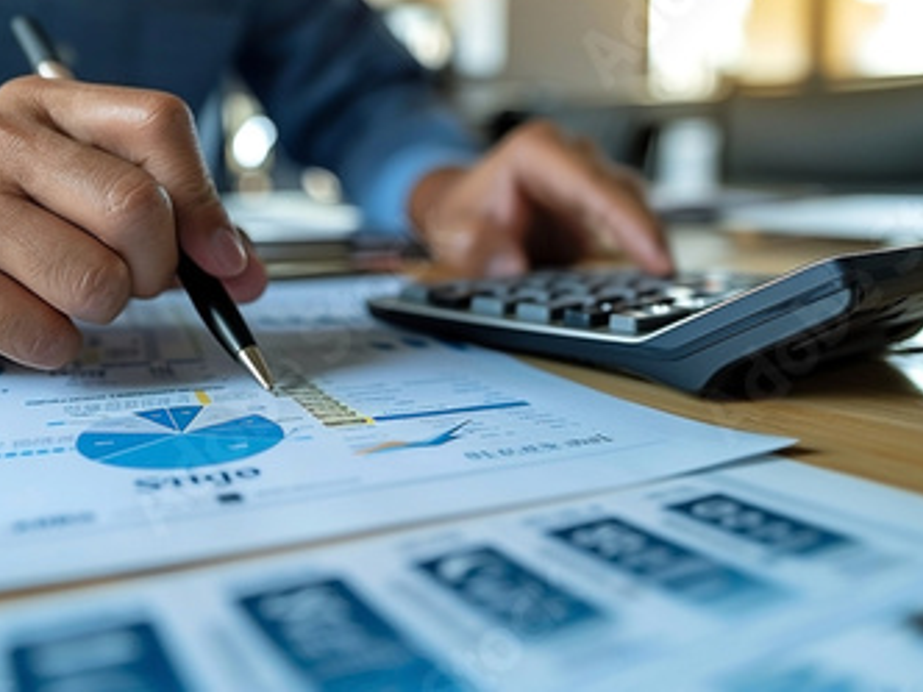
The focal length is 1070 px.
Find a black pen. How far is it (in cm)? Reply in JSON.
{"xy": [187, 268], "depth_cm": 30.6}
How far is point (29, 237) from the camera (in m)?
0.27
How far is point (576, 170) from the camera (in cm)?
45.5
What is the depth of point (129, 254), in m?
0.28
